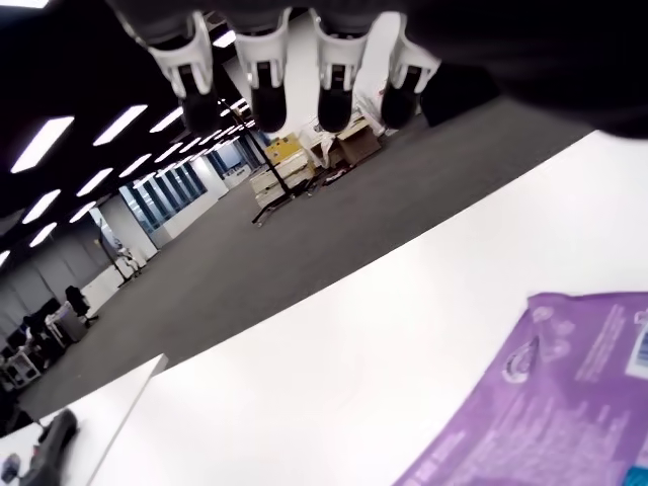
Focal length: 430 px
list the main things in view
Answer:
Purple packet, white tables, robot fingers, ceiling lights, cardboard boxes, office chairs
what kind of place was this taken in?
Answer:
It's a large open office-like room with a dark grey floor and rows of ceiling lights.
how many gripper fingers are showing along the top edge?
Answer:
Four
Of the point at (600, 299) and the point at (594, 423), which lies nearer to the camera?
Answer:
point at (594, 423)
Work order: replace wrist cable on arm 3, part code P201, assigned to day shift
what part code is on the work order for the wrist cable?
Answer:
The part code is P201.
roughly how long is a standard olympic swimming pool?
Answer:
50 metres
